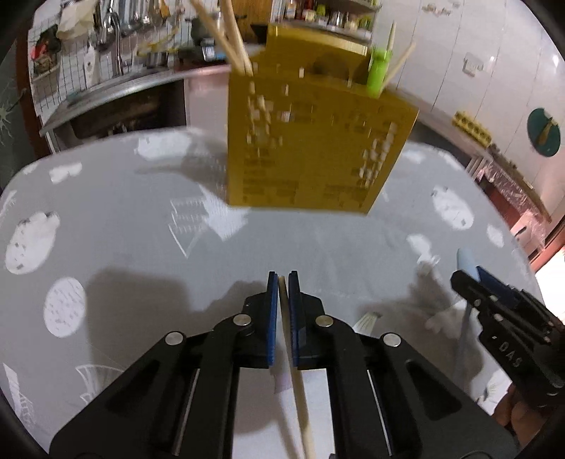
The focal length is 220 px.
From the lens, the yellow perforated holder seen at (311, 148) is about 16.5 cm away.
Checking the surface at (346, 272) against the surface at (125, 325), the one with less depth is the surface at (125, 325).
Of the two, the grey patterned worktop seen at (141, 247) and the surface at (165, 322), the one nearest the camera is the surface at (165, 322).
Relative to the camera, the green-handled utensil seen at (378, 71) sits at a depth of 15.8 cm.
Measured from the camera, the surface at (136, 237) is 16.4 cm away.
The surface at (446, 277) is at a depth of 18.5 cm.
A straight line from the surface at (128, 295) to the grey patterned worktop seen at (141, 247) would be 4.5 cm long.
